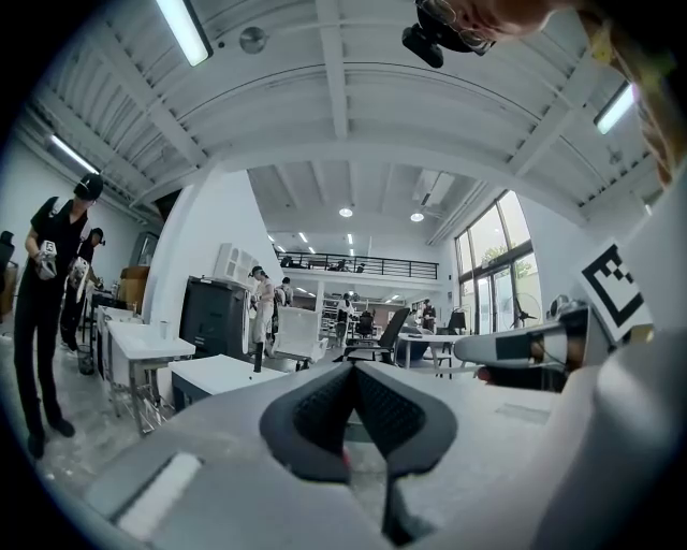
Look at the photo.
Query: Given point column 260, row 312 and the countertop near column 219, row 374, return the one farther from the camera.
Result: point column 260, row 312
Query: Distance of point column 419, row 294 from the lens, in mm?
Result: roughly 6355 millimeters
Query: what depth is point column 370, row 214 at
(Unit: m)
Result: roughly 6.384 meters
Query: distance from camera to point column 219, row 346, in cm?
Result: roughly 122.9 centimeters
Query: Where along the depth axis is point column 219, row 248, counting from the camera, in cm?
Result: roughly 244.7 centimeters
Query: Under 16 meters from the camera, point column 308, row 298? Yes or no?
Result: yes
